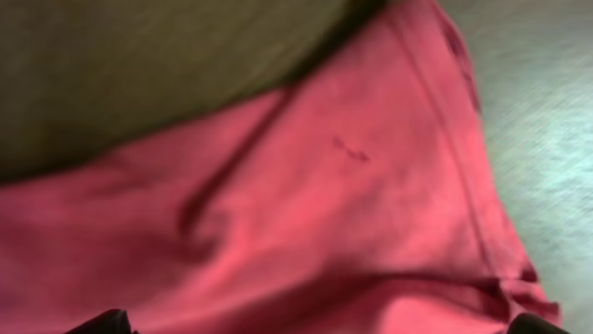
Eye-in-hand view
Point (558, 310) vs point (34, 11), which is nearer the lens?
Point (34, 11) is nearer.
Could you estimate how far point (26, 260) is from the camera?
Depth: 20.1 centimetres.
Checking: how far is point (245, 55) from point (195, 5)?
Estimated: 3.0 centimetres.
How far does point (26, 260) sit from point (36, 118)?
~6.9 centimetres
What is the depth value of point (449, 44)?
I'd say 18.4 centimetres.
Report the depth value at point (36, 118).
Maybe 19.4 centimetres.
